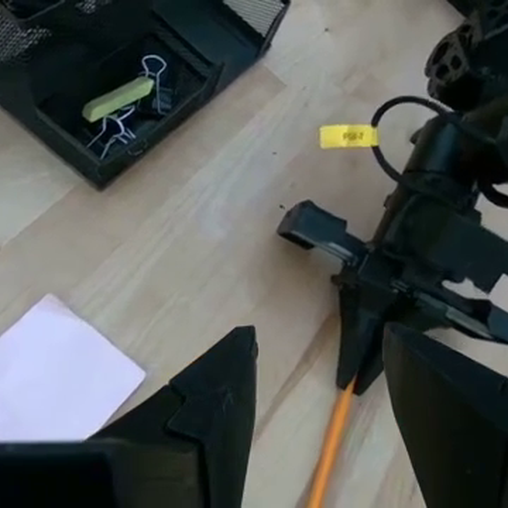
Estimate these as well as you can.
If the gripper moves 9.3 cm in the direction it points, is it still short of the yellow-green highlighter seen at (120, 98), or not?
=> Yes
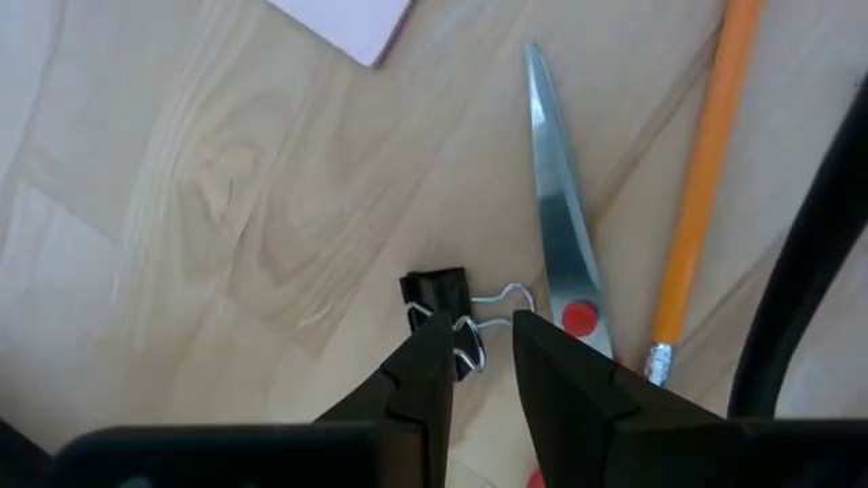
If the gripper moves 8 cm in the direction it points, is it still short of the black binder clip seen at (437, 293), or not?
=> No
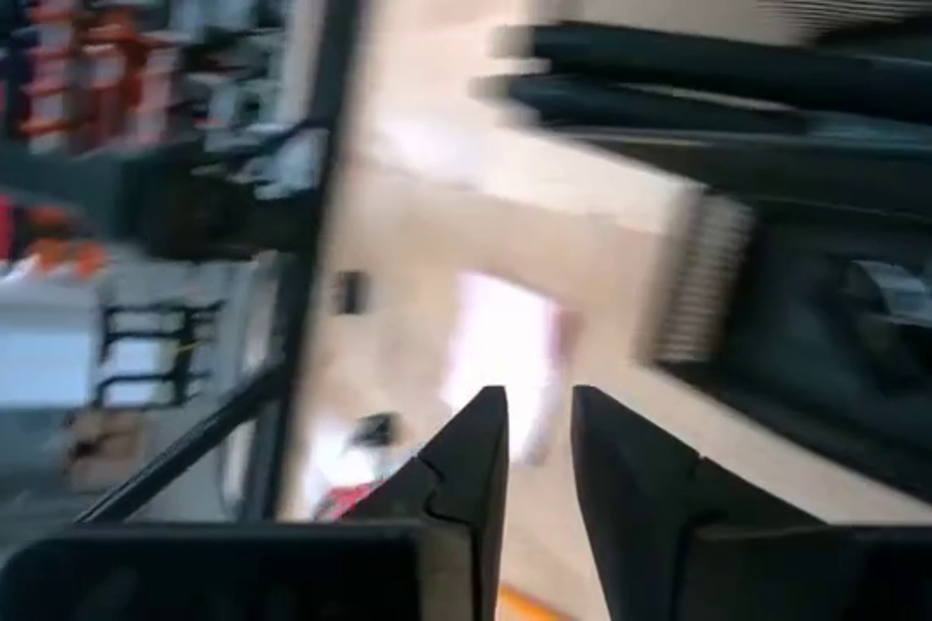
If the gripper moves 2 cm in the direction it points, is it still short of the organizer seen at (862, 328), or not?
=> Yes
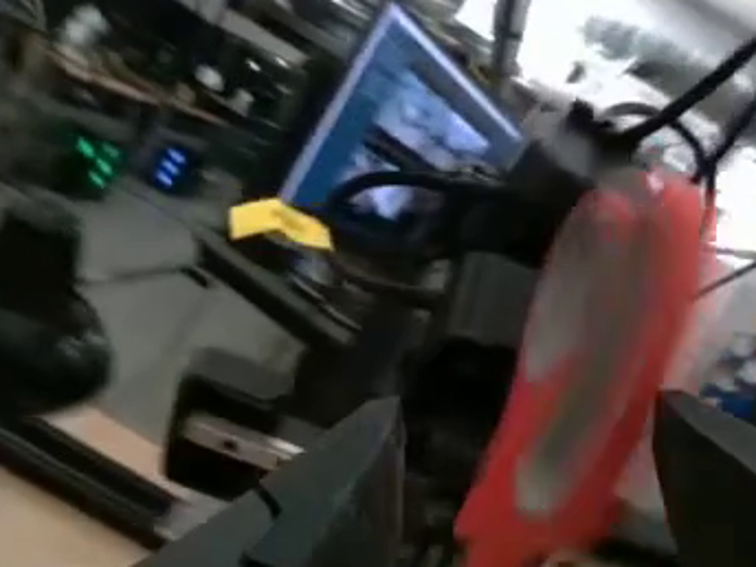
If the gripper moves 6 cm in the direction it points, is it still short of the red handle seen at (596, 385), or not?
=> No
